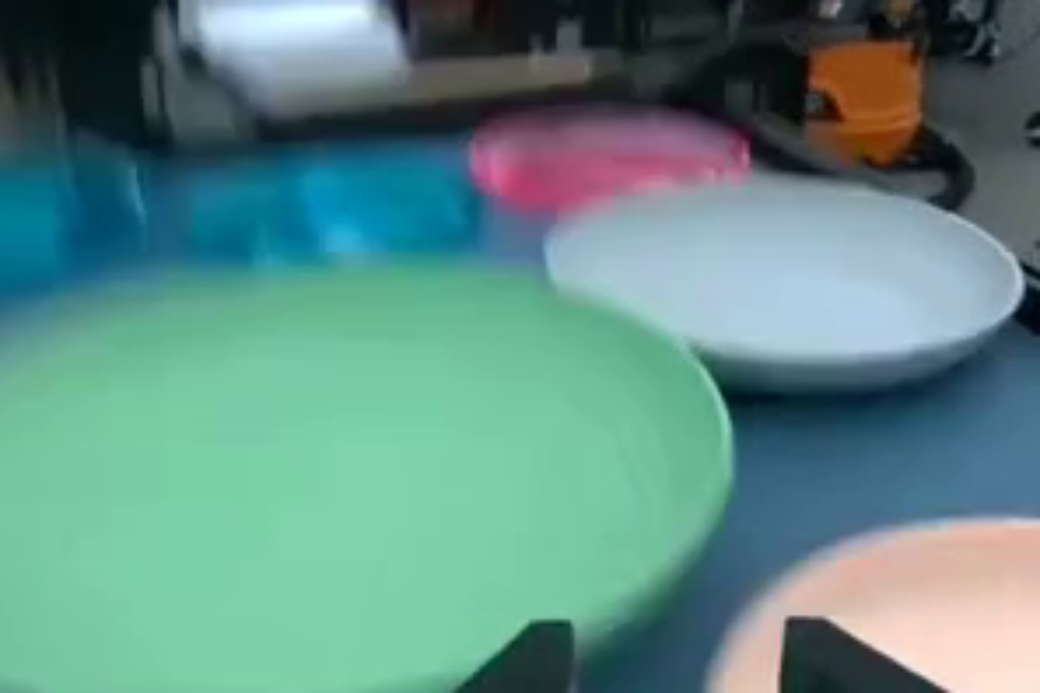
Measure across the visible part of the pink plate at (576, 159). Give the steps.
Real size ≈ 15.8 cm
Edges: (470, 162), (747, 162)
Apparent size = 747 - 470 = 277 px
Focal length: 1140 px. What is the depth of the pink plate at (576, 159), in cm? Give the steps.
Depth = focal length · real size / apparent size = 1140 · 15.8 / 277 = 65.0 cm
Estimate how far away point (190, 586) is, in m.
0.339
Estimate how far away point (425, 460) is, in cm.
40.0
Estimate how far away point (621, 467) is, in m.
0.363
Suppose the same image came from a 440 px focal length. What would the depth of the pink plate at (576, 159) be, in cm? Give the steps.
Depth = focal length · real size / apparent size = 440 · 15.8 / 277 = 25.1 cm
